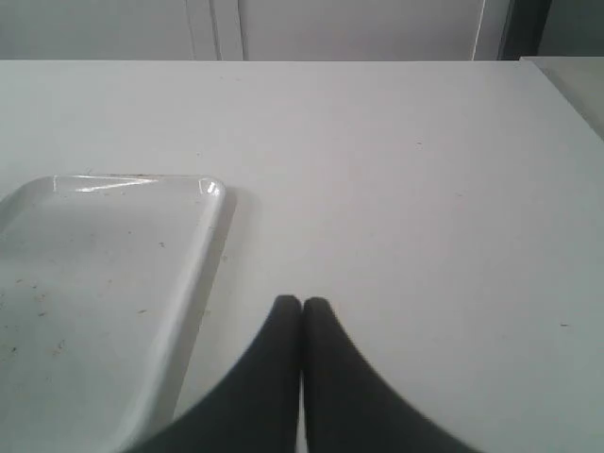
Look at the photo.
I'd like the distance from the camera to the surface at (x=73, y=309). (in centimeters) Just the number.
33.1
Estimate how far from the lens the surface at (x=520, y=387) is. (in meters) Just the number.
0.270
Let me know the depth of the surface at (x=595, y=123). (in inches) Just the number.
21.0
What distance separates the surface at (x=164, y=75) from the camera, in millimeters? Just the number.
705
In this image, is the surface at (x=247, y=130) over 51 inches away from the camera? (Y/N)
N
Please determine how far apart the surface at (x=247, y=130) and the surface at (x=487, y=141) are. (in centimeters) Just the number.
26.9
